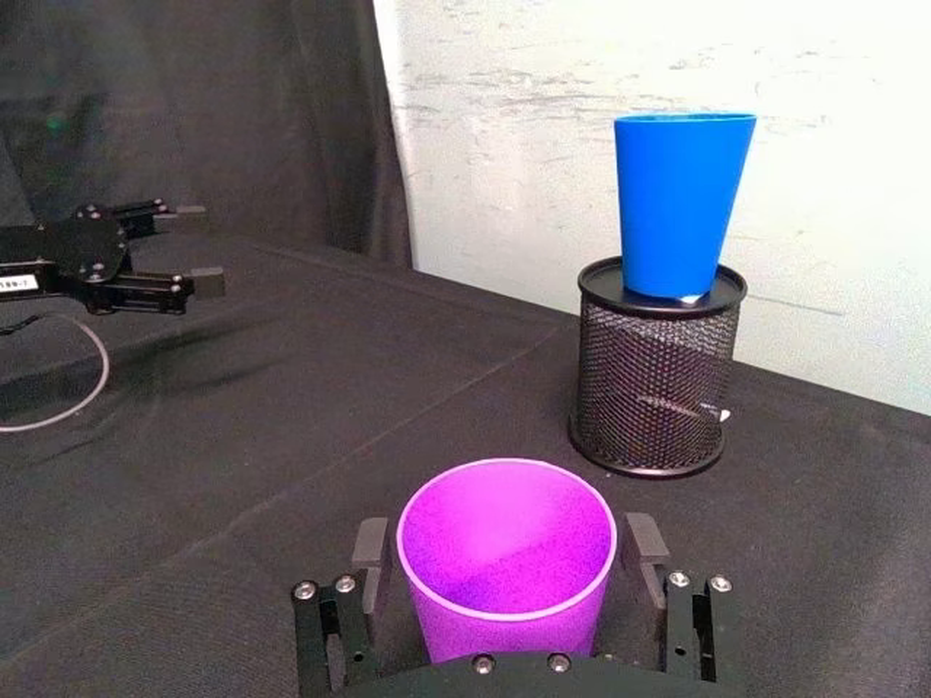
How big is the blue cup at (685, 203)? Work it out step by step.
Physical size ≈ 8.5 cm
Edge pixels: (685, 114), (685, 297)
Size in the image = 297 - 114 = 183 px
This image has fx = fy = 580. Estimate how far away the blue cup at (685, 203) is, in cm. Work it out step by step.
Distance from the camera = focal length × physical size / size in the image = 580 × 8.5 / 183 = 26.9 cm
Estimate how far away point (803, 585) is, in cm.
24.0
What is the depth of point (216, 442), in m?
0.356
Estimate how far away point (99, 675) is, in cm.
21.7
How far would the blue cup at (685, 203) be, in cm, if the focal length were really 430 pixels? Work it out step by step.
Distance from the camera = focal length × physical size / size in the image = 430 × 8.5 / 183 = 20.0 cm
